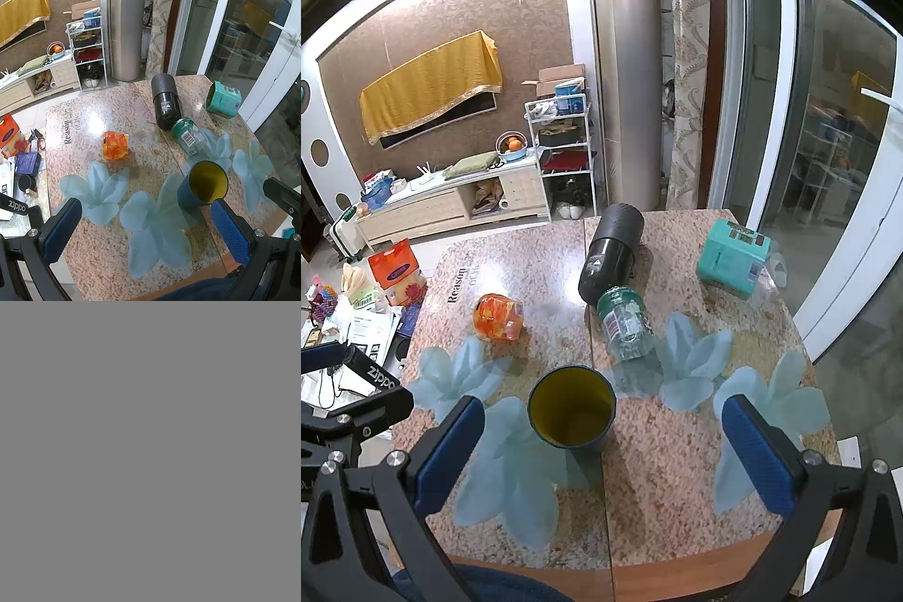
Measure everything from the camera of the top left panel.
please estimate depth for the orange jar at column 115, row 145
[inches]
12.4 inches
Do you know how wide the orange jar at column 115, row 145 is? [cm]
5.5 centimeters
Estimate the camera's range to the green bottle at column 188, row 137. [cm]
34.6 centimeters
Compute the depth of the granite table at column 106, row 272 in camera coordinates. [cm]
24.2 centimeters
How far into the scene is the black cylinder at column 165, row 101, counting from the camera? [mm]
375 millimeters
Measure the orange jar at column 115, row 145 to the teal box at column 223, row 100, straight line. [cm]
33.1 centimeters
